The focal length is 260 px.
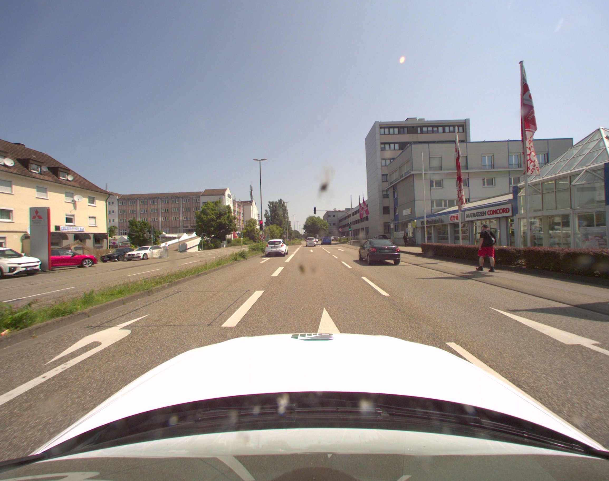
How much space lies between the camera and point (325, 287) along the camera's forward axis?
25.1ft

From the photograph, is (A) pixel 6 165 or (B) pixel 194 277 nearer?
(B) pixel 194 277

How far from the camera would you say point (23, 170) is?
2831cm

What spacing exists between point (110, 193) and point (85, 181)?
10.0 ft

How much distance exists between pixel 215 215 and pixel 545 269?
5416cm

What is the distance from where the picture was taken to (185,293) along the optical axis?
741 cm

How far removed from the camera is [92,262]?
2088 cm

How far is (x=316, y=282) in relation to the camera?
28.0ft

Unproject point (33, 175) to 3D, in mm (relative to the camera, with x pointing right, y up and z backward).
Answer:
(-30078, 7201, -28839)

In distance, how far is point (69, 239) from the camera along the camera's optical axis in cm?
3267

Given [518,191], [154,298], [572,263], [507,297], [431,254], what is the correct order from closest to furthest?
[507,297] < [154,298] < [572,263] < [431,254] < [518,191]

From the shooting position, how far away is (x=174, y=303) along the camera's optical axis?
20.5ft

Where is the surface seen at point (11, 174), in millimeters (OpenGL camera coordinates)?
(-29700, 6594, -26331)

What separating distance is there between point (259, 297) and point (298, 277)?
318cm

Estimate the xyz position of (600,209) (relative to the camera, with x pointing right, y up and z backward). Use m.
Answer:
(14.71, 1.53, -12.43)

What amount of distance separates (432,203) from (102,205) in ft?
156

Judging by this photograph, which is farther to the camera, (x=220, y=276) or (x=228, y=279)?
(x=220, y=276)

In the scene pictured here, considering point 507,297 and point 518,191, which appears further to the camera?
point 518,191

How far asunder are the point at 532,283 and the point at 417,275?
330 centimetres

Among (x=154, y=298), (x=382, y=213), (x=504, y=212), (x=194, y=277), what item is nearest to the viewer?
(x=154, y=298)

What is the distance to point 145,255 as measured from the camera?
2728cm

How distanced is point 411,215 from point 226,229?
37.7m

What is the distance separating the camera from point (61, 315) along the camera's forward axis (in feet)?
16.0
